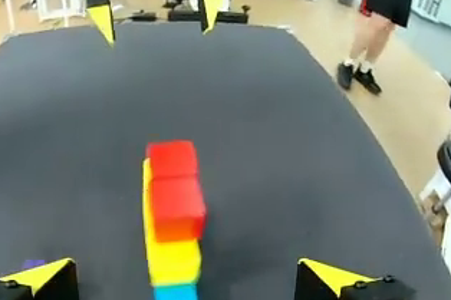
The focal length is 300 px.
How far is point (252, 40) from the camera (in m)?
0.600
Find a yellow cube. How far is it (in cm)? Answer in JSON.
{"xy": [174, 261], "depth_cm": 17.8}
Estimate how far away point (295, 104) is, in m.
0.458
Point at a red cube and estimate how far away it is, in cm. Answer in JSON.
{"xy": [177, 200], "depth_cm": 17.4}
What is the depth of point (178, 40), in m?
0.568
